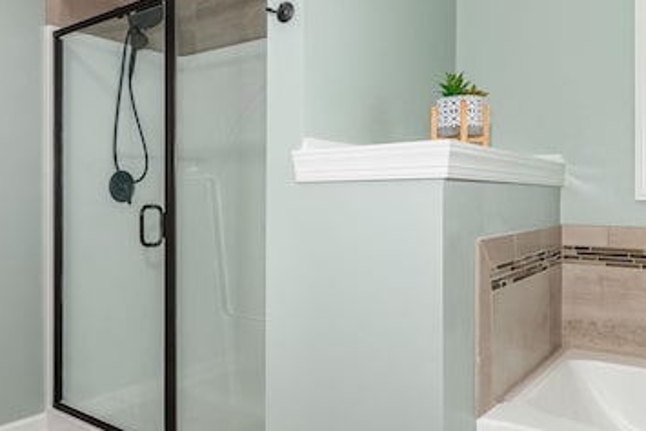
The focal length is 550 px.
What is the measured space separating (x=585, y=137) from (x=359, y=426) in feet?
4.23

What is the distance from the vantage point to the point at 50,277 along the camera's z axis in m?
2.45

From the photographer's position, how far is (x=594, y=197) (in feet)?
6.65

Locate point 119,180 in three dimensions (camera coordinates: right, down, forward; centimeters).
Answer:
(-94, -16, 243)

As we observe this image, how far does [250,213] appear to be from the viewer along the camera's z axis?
2.38 metres

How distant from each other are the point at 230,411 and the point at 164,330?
46 centimetres

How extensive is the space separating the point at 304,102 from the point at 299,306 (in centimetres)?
53

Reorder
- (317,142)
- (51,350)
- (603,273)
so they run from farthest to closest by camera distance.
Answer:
1. (51,350)
2. (603,273)
3. (317,142)

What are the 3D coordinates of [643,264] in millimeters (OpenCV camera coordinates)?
(1009, 157, 1956)

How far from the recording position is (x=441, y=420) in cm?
124

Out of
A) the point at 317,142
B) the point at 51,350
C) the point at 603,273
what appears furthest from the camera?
the point at 51,350

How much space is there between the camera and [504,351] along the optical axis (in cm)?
156

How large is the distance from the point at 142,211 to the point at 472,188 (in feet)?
4.98

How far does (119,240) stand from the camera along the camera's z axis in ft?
8.09

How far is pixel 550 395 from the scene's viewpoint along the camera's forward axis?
65.8 inches

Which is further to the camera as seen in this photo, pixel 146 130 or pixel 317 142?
pixel 146 130

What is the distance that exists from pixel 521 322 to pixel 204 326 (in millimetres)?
1272

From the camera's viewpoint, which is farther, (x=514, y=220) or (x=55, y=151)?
(x=55, y=151)

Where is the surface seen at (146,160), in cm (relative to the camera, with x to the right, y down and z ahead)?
(-78, -24, 235)

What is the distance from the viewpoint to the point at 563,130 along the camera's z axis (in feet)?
6.75

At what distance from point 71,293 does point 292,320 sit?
150cm

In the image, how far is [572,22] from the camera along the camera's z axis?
203cm

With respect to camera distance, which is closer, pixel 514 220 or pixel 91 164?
pixel 514 220
